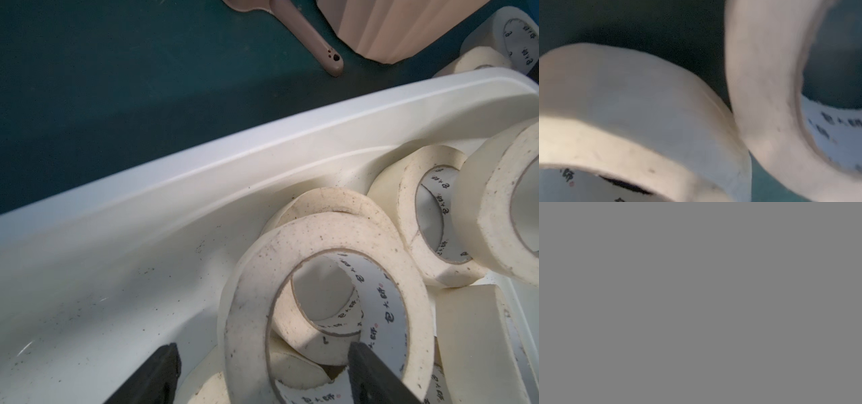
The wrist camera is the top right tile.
Figure out whether the roll near (603, 120) or point (602, 10) is nearer the camera. Answer in JSON. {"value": "roll near (603, 120)"}
For my depth test, please say which of point (824, 91) and point (742, 189) is the farther object. Answer in JSON. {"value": "point (824, 91)"}
I'm wondering how far point (565, 137) is from point (742, 189). [cm] Answer in JSON. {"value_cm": 5.8}
Work out how far point (580, 158) is from the camera's viewpoint. [cm] Answer in JSON. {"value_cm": 7.0}
is point (654, 72) closer than 4 cm to the camera
Answer in JSON. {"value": false}
